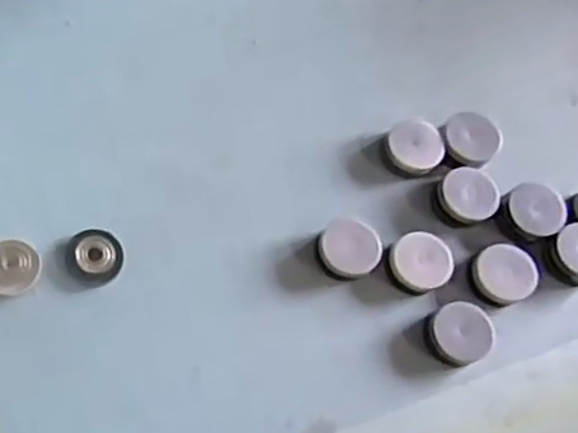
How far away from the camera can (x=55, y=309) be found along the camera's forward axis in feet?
1.309

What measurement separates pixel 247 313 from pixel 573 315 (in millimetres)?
192

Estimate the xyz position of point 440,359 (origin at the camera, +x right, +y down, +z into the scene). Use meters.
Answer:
(0.079, 0.080, 0.448)

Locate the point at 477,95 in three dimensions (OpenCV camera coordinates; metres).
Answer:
(0.112, -0.075, 0.531)

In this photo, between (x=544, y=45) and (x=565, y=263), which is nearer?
(x=565, y=263)

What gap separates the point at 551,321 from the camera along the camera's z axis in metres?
0.481

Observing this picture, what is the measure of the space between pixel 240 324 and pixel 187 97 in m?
0.147

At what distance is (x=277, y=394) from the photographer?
1.353 feet

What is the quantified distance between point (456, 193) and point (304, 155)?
0.089 meters

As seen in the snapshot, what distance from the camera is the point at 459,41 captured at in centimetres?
54.5

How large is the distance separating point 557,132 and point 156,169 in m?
0.253

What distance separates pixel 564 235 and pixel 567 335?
0.190ft

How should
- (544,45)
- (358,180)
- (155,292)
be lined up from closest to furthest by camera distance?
(155,292), (358,180), (544,45)

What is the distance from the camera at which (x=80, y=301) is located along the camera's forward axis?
0.404 metres

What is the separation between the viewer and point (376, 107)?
51.1cm

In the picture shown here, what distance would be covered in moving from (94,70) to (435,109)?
0.708ft

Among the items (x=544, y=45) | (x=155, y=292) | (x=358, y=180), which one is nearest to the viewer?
(x=155, y=292)

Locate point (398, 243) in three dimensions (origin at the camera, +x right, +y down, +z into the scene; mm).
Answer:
(58, 16, 464)

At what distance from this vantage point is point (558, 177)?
0.512m

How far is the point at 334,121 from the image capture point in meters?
0.501

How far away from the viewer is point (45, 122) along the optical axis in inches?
17.38
